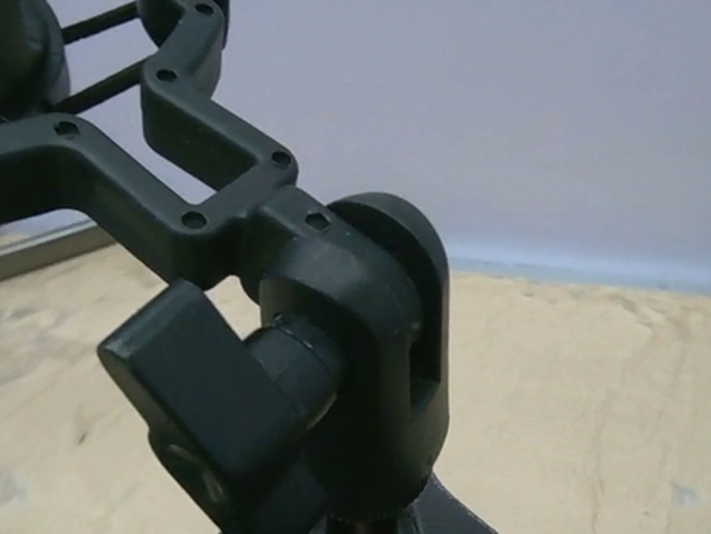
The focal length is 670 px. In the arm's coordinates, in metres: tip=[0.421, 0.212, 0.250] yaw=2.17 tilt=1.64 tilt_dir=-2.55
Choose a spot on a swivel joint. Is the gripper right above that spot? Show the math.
Swivel joint: at (357, 359)
Spot straight below the gripper: (359, 485)
Error right in the image ≈ 0.004 m
Error up in the image ≈ -0.020 m (as if seen from straight overhead; perspective puts the point's pixel above the landing spot)
Image right, in the arm's axes = (cos(yaw), sin(yaw)) = (cos(2.17), sin(2.17)) = (-0.564, 0.826)
Image up, in the arm's axes = (-sin(yaw), cos(yaw)) = (-0.826, -0.564)
Move = error right * image right + error up * image up = 0.004 * (-0.564, 0.826) + (-0.020) * (-0.826, -0.564) = (0.014, 0.015) m
Goal = tip + move = (0.421, 0.212) + (0.014, 0.015) = (0.435, 0.227) m
Distance to move = sqrt(0.014^2 + 0.015^2) = 0.021 m
Lined up (within 0.02 m)? 0.021 >= 0.02, so no
